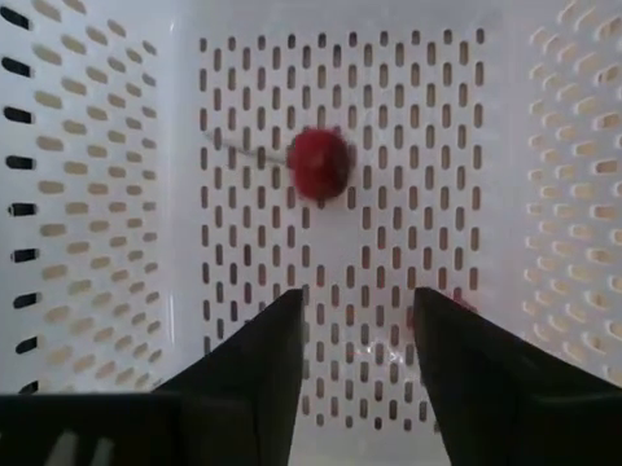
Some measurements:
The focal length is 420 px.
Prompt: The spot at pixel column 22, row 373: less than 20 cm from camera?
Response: Yes.

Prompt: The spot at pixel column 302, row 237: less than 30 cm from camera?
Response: Yes.

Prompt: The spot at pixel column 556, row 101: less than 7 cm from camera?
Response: No.

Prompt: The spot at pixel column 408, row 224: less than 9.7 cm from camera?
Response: No.

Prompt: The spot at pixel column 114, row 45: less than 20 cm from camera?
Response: Yes.

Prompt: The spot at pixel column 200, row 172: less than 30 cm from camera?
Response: Yes.

